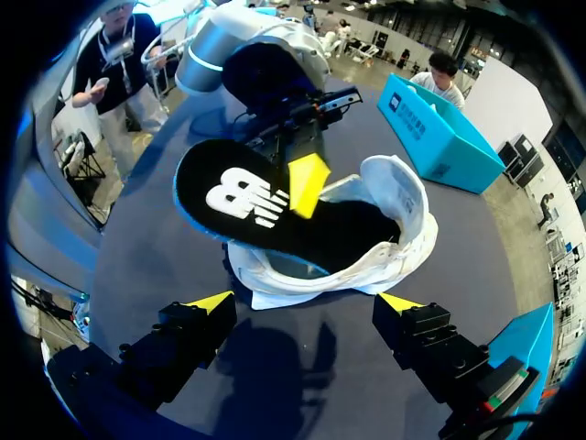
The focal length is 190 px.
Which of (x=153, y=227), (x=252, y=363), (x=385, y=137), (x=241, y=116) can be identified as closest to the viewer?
(x=252, y=363)

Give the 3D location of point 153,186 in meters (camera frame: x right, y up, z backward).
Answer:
(-0.273, 0.070, -0.261)

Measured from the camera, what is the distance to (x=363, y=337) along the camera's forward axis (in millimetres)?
206

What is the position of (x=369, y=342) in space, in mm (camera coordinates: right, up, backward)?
(81, -149, -204)

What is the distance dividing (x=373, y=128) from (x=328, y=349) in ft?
1.657

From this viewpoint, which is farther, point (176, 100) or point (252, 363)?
point (176, 100)

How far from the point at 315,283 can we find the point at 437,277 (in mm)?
248

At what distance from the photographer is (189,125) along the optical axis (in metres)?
0.356

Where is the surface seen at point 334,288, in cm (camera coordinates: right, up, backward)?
(2.6, -5.6, -16.3)

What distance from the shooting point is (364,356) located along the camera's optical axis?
194 millimetres

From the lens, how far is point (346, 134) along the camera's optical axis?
409 mm

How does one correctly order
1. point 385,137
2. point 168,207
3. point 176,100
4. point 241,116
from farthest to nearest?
point 176,100 → point 385,137 → point 241,116 → point 168,207

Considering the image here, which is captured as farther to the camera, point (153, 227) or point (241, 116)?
point (241, 116)

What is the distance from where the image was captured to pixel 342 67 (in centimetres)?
342.1

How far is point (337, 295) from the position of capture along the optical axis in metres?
0.230

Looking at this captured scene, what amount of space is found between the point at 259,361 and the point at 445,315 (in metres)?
0.199

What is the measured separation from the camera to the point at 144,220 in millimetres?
230

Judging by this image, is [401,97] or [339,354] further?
[401,97]

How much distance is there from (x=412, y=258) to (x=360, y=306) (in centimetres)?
9.1

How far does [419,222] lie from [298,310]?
165 mm

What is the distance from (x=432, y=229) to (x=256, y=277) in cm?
23.7

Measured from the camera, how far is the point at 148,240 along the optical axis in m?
0.217

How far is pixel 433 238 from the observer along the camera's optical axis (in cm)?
23.1
